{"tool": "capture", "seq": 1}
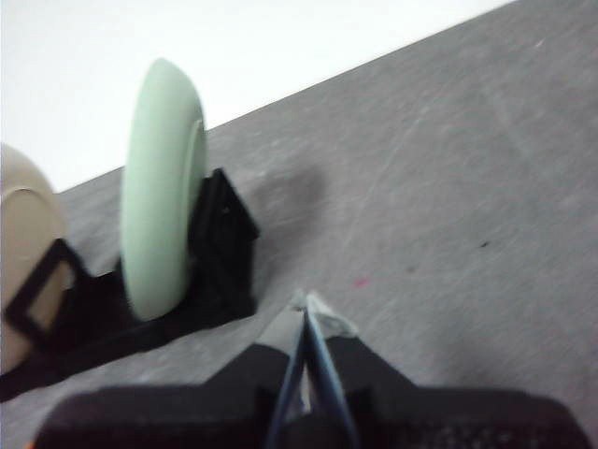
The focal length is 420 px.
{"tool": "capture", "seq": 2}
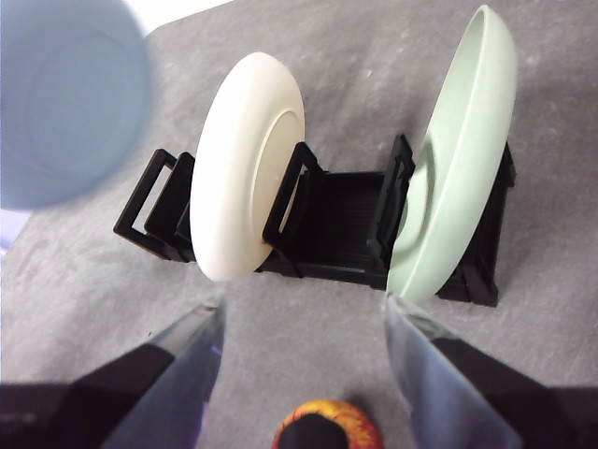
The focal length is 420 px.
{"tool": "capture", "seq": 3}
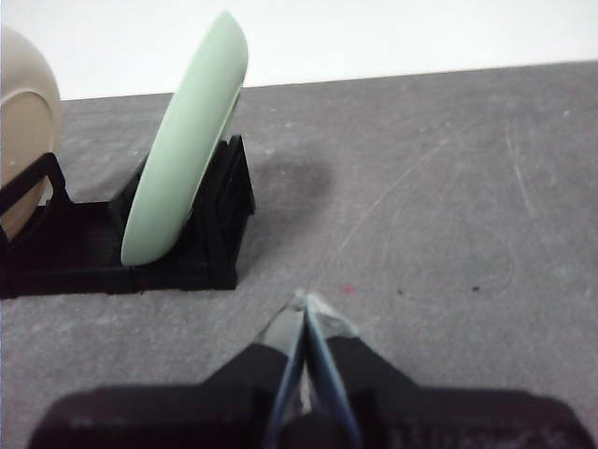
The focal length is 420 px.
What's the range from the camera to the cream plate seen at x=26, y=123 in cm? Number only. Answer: 33.4
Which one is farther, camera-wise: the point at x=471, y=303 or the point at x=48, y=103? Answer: point at x=48, y=103
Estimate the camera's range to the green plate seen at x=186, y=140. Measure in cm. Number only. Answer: 23.4
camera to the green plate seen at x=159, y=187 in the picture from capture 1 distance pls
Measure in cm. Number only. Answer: 24.7
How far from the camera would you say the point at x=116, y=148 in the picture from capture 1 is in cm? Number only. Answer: 77.1
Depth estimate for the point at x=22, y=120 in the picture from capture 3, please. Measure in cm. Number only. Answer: 32.6
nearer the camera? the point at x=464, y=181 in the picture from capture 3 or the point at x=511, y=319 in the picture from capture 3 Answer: point at x=511, y=319 in the picture from capture 3
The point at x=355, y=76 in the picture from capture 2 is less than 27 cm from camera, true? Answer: nope
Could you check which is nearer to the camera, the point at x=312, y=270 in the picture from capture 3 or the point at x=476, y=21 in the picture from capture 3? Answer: point at x=312, y=270 in the picture from capture 3
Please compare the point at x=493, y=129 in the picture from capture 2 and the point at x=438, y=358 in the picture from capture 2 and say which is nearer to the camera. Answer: point at x=438, y=358 in the picture from capture 2
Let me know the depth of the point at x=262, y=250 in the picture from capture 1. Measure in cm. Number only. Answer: 39.3
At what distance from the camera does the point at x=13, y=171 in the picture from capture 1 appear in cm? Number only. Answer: 33.9
